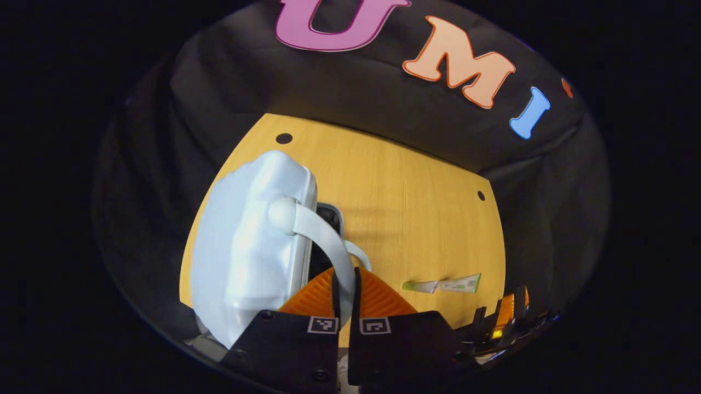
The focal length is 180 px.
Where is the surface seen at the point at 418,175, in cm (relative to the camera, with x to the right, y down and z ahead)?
(17.2, -7.0, 41.2)

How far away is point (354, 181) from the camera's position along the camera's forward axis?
14.15 inches

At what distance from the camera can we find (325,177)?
1.146 feet

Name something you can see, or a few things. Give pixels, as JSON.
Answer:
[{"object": "wooden table", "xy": [416, 219]}, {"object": "suitcase", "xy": [246, 257]}]

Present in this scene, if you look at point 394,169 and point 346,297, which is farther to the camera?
point 394,169

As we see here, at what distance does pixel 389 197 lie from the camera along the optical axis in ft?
1.202

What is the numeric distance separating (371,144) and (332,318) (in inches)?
16.81

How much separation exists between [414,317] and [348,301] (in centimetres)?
5.6

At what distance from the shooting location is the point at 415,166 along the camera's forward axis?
0.423m

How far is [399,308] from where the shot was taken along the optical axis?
0.077 metres

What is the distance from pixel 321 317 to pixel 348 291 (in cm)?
4.5

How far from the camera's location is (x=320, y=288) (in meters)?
0.099

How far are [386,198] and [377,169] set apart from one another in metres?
0.080

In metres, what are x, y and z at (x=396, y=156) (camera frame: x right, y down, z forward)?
(0.117, -0.124, 0.422)

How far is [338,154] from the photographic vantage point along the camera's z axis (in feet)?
1.261

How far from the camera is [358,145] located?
16.26 inches

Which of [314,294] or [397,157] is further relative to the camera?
[397,157]

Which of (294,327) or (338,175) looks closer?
(294,327)
